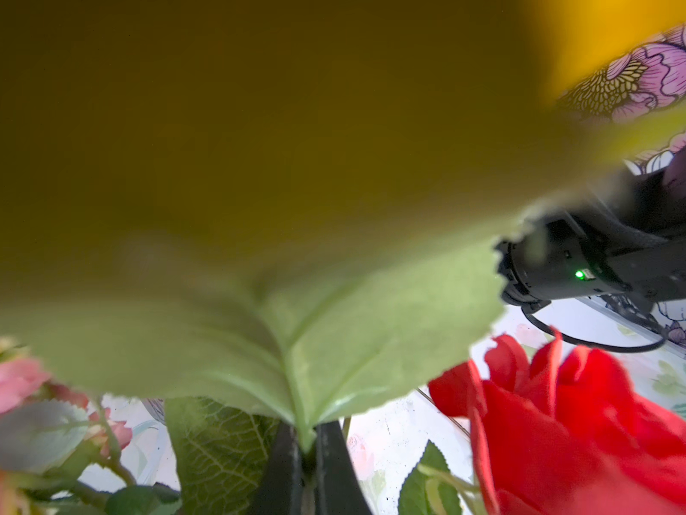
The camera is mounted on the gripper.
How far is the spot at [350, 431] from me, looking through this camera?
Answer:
about 42.5cm
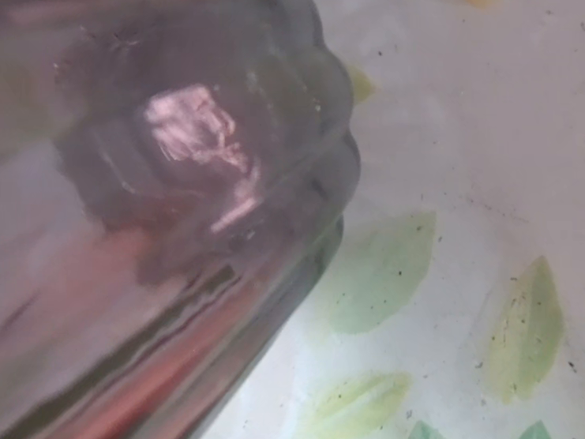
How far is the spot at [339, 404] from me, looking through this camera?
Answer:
about 16.8cm
